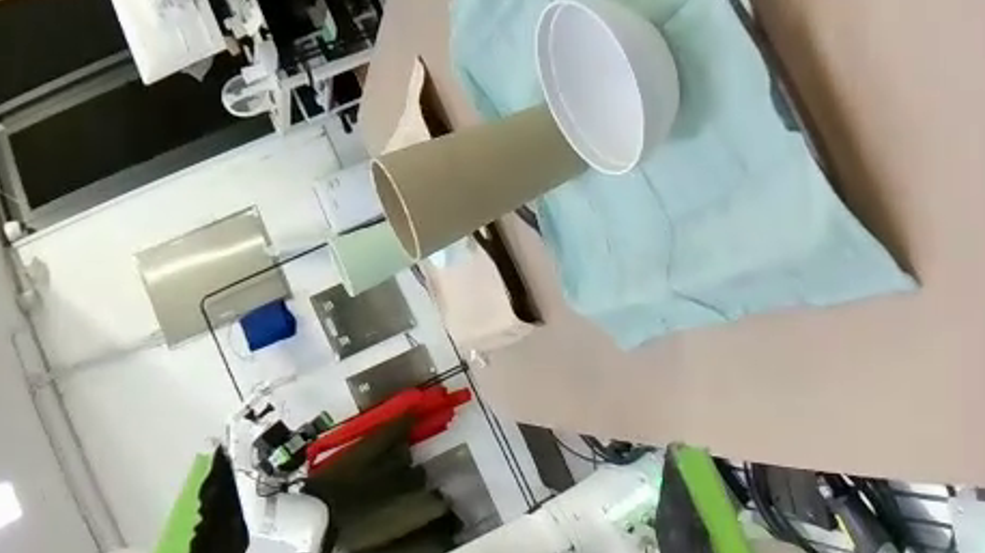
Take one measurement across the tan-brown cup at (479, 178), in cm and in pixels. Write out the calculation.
Real size ≈ 6.9 cm
Edge pixels: (456, 132), (498, 215)
Apparent size = √((498 − 456)² + (215 − 132)²) = 93 px
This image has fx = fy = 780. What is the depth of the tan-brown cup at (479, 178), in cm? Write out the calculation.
Depth = focal length × real size / apparent size = 780 × 6.9 / 93 = 57.9 cm
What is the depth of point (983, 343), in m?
0.31
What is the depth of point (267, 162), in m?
4.80
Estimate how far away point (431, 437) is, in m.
4.76
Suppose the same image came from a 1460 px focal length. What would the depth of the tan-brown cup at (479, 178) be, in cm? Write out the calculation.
Depth = focal length × real size / apparent size = 1460 × 6.9 / 93 = 108.3 cm
